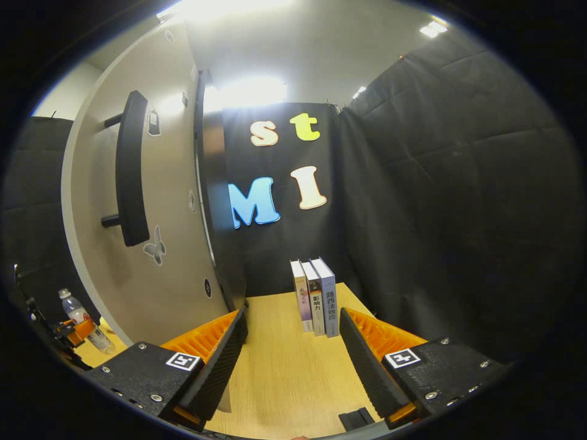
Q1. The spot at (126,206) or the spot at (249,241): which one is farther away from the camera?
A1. The spot at (249,241)

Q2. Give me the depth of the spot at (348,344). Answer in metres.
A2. 0.109 m

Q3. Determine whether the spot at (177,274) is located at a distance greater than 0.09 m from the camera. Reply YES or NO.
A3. YES

